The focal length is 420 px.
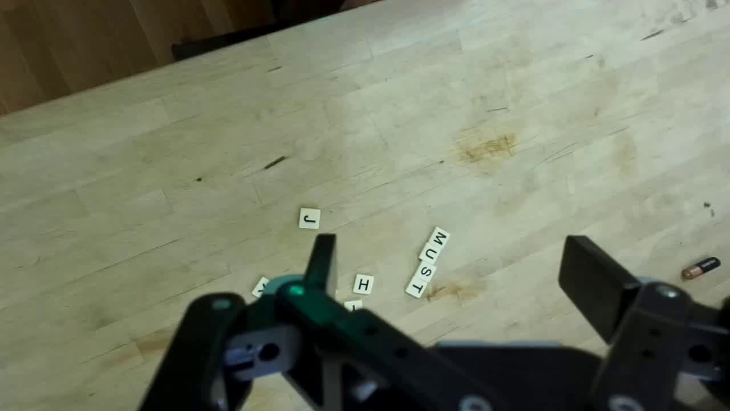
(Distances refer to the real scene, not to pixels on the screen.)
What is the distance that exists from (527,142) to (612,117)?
113mm

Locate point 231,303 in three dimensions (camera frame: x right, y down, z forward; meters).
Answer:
(-0.035, 0.025, 0.107)

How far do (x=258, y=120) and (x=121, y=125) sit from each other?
110 millimetres

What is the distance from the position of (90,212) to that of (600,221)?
1.729 feet

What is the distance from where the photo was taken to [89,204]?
35.0 centimetres

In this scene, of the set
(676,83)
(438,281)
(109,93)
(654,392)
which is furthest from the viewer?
(676,83)

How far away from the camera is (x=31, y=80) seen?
3.205 ft

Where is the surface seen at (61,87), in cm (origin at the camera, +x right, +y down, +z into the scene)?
(-72.5, -28.4, 99.5)

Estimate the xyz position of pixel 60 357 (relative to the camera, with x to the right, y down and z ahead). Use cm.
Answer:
(-26.6, 13.0, 36.3)

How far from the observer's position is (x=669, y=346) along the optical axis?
0.283ft

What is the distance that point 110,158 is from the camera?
349 millimetres

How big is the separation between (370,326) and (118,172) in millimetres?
338

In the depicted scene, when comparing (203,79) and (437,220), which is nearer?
(203,79)

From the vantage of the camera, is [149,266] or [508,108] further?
[508,108]

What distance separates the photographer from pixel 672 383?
0.246 feet

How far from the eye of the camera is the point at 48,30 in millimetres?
969

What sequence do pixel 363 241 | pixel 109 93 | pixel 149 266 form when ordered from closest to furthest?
pixel 109 93 → pixel 149 266 → pixel 363 241

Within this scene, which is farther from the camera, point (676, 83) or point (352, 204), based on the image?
point (676, 83)

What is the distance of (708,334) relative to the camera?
0.110 m

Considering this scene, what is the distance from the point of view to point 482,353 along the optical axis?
0.094 meters

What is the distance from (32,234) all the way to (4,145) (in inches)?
2.85

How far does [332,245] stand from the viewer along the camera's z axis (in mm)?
146

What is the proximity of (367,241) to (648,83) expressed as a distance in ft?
1.218
